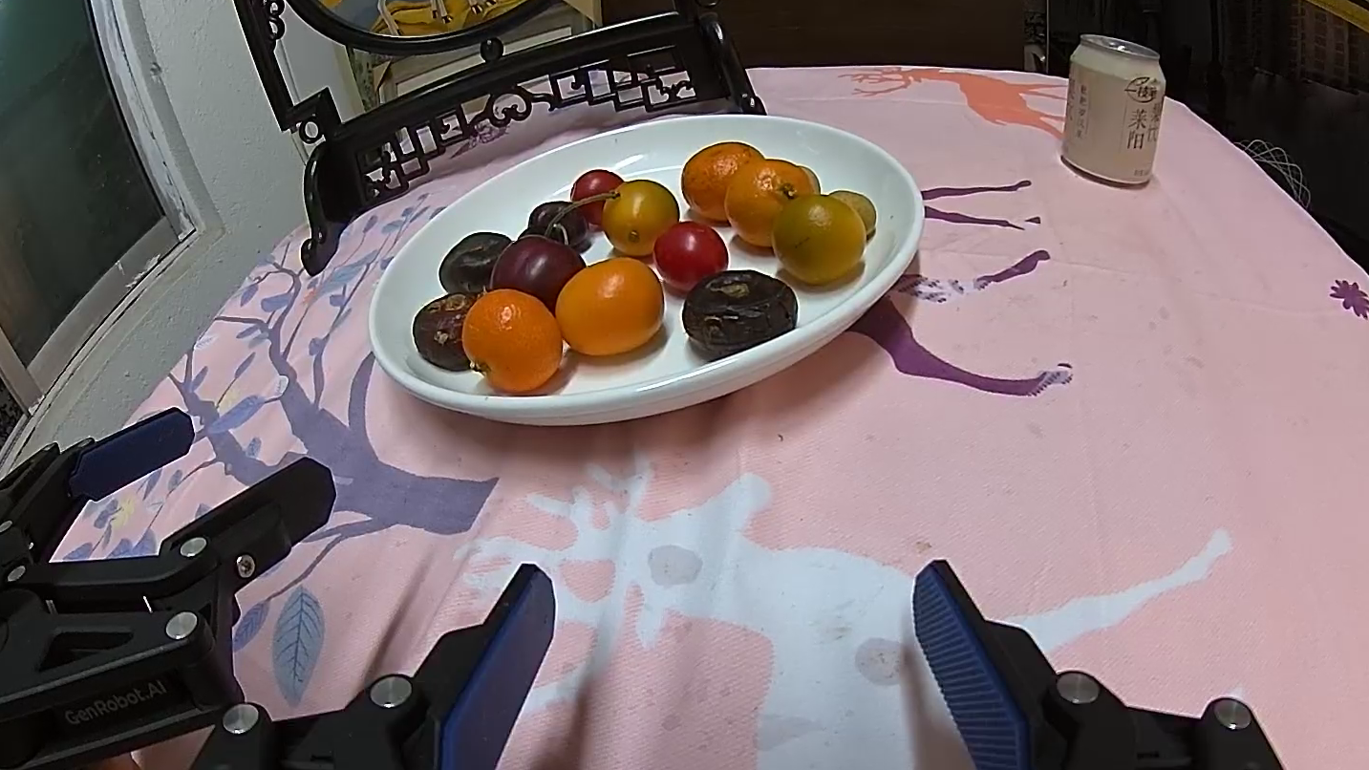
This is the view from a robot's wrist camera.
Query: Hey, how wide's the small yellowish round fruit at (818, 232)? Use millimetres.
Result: Best guess: 36 mm.
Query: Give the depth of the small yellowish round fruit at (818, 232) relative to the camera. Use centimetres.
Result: Looks like 21.6 cm.
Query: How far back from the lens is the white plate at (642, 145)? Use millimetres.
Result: Maybe 340 mm.
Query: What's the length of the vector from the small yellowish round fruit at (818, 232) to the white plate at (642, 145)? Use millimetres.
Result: 184 mm or so.
